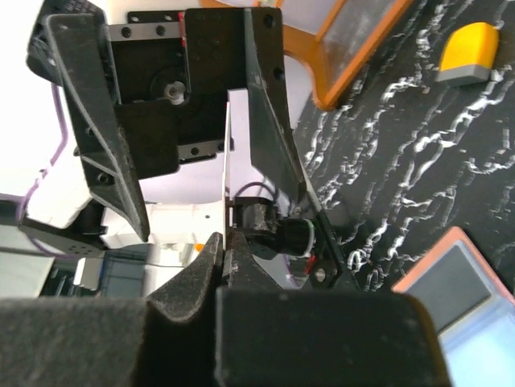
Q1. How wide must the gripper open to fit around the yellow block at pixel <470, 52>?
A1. Close to 4.6 cm.

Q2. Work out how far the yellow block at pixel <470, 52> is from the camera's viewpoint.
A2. I'd say 31.9 cm.

